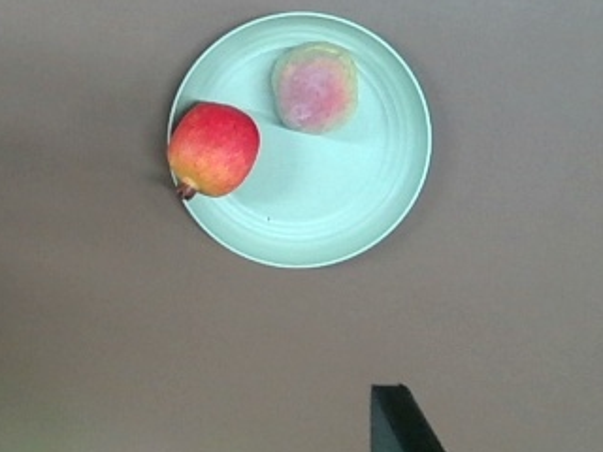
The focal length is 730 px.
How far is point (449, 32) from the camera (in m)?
0.62
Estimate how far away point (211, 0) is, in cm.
63.3
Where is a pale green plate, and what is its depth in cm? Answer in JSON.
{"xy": [319, 198], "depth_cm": 65.5}
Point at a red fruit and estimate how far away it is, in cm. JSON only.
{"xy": [213, 142], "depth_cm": 58.2}
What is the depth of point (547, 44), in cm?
61.4
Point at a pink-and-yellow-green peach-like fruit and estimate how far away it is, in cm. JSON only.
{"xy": [315, 76], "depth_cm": 57.7}
